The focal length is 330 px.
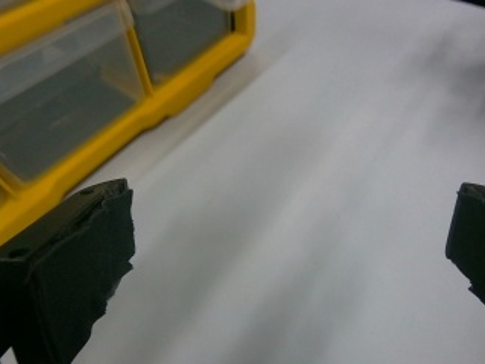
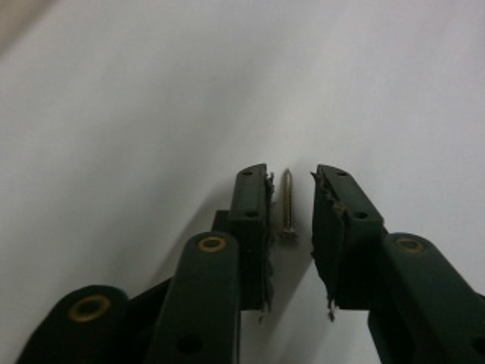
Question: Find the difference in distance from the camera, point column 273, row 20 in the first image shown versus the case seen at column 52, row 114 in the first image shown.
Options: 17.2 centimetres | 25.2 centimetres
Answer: 17.2 centimetres

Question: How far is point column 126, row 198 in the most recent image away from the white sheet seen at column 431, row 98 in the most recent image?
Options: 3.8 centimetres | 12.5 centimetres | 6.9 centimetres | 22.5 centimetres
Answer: 12.5 centimetres

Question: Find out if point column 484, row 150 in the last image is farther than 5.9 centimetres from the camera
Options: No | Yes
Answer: Yes

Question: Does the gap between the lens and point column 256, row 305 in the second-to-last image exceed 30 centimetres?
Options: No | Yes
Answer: No

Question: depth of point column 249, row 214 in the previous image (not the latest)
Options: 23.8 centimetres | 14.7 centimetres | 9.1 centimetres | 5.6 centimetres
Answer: 23.8 centimetres

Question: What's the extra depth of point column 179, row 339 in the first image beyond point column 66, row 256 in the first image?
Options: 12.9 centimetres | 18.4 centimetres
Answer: 12.9 centimetres

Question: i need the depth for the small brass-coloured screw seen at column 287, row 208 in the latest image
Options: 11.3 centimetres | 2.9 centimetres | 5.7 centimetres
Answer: 11.3 centimetres

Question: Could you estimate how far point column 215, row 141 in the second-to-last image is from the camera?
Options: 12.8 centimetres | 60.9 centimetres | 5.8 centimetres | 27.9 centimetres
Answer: 27.9 centimetres

